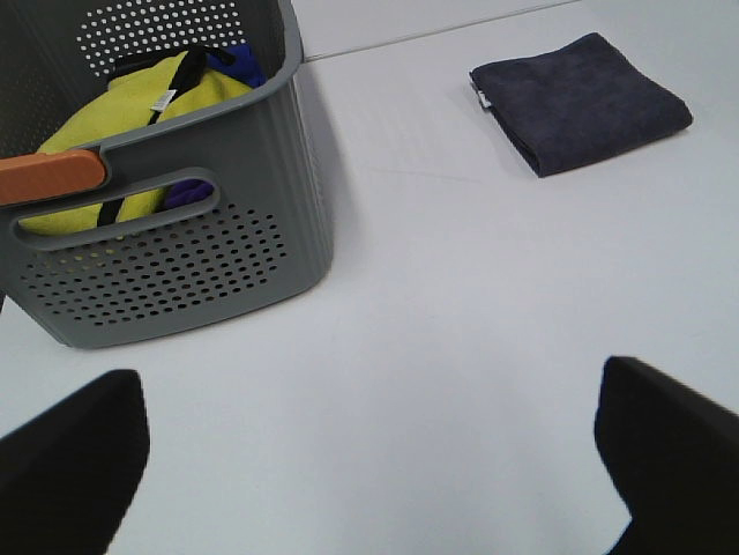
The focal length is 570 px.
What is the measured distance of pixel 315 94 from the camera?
2.034ft

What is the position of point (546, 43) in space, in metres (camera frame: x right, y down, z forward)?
(0.196, -0.228, 0.629)

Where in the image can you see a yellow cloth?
(139, 116)

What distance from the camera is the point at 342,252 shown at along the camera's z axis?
470 millimetres

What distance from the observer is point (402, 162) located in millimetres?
535

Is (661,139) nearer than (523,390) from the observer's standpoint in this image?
No

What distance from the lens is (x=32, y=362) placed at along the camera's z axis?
17.19 inches

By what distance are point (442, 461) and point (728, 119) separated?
410mm

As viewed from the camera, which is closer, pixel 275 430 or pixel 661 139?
pixel 275 430

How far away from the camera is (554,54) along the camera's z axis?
57.4cm

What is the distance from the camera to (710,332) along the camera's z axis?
38.5 centimetres

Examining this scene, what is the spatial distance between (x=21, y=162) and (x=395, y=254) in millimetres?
266

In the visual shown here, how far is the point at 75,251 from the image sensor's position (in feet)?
1.136

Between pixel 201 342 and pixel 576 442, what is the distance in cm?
26.9

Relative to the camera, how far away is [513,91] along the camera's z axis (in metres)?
0.543

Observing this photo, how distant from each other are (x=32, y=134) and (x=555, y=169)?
18.20 inches

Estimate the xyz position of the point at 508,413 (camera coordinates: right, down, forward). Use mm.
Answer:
(90, 103, 365)

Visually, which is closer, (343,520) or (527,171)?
(343,520)
